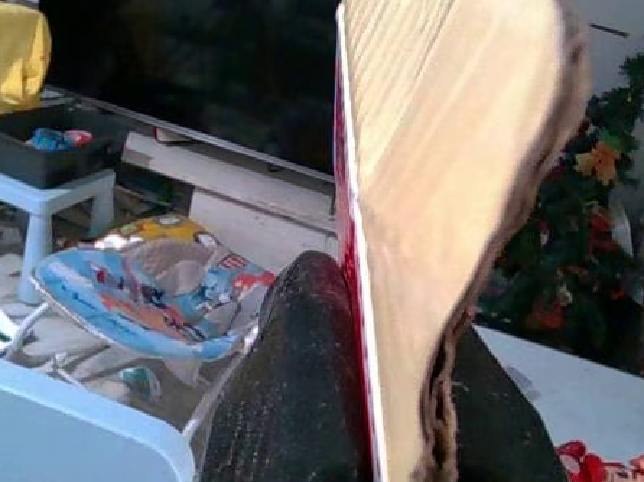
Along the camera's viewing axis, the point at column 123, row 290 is 107.4 cm out.
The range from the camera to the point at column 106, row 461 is 35.1 cm.
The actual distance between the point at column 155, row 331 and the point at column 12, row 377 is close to 55.0 cm.
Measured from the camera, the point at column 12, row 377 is 35.5 cm away.
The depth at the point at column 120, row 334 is 85.9 cm.
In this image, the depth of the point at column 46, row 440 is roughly 35.0 cm.
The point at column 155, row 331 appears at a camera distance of 89.9 cm.
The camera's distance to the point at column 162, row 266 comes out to 122.9 cm.
